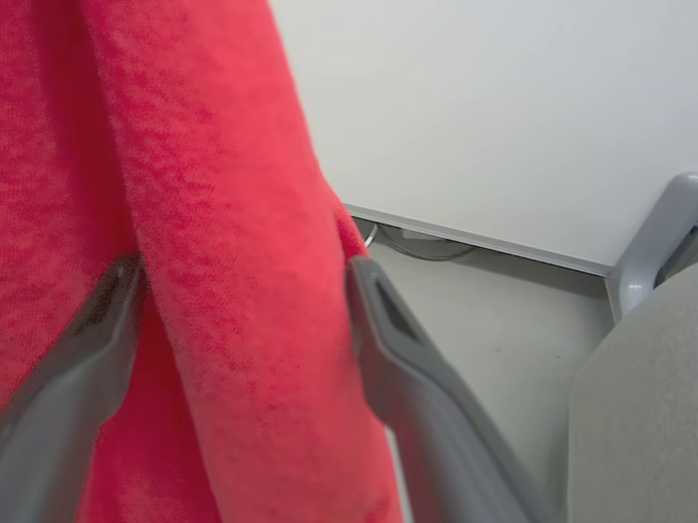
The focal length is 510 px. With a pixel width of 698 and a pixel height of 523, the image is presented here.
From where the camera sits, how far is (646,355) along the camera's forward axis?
0.425 metres

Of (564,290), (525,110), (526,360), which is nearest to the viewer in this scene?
(525,110)

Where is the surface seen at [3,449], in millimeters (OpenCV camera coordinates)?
(-43, 24, 57)

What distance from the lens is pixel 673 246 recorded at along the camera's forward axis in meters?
0.704

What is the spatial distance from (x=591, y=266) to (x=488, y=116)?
0.888ft

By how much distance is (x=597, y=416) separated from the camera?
45.5cm

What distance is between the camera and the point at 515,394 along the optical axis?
0.675 m

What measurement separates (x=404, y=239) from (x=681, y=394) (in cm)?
50.5

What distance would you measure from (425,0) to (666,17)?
231mm

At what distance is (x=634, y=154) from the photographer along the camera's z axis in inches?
24.92

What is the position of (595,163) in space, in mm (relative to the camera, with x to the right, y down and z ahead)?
(288, -117, 648)

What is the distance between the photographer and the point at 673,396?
37.1 centimetres

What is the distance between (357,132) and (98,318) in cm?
63.3

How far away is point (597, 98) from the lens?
59.7 centimetres

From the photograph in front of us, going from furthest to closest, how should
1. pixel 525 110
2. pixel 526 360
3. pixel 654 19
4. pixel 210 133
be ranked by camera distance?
pixel 526 360 → pixel 525 110 → pixel 654 19 → pixel 210 133

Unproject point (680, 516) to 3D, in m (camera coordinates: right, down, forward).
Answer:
(0.184, 0.143, 0.316)

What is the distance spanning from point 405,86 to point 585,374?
14.57 inches

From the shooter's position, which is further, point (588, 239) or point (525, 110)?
point (588, 239)

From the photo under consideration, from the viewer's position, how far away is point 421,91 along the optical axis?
630mm

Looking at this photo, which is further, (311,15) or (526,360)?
(526,360)

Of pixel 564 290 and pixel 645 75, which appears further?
pixel 564 290

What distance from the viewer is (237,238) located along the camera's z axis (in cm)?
8.3
